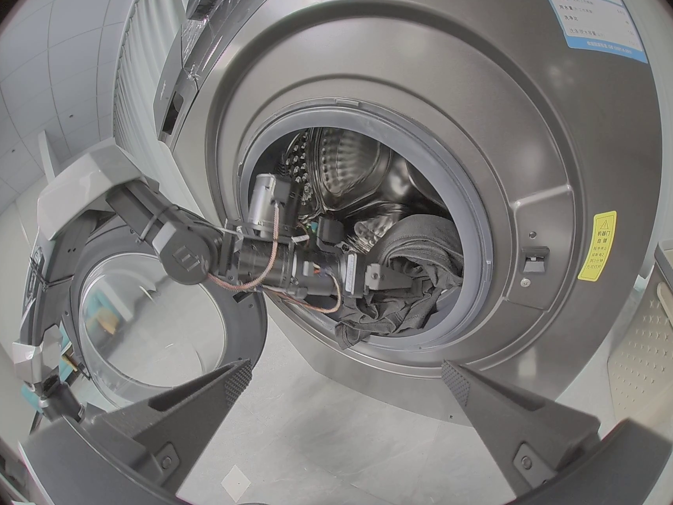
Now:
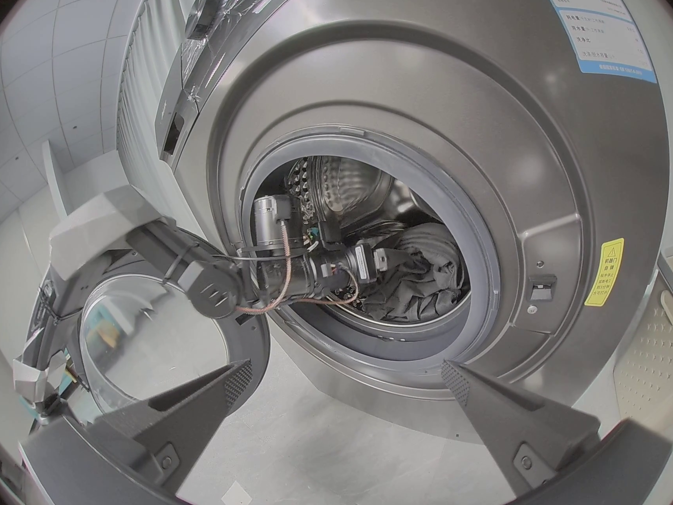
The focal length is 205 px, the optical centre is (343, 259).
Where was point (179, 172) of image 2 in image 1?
[177, 153]
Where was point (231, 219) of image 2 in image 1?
[230, 201]
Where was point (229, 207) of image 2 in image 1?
[228, 186]
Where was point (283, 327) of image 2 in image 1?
[281, 307]
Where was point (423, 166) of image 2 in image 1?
[417, 135]
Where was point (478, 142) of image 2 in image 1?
[470, 112]
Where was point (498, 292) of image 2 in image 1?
[491, 263]
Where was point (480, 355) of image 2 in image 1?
[473, 330]
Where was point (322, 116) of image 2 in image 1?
[319, 89]
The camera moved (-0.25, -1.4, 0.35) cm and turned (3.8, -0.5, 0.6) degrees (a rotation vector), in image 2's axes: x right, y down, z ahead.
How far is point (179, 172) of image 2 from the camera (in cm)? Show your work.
In image 1: (177, 153)
Lens distortion: too large to triangulate
Depth ≈ 28.3 cm
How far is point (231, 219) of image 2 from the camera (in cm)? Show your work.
In image 1: (230, 201)
Lens distortion: too large to triangulate
Depth ≈ 28.2 cm
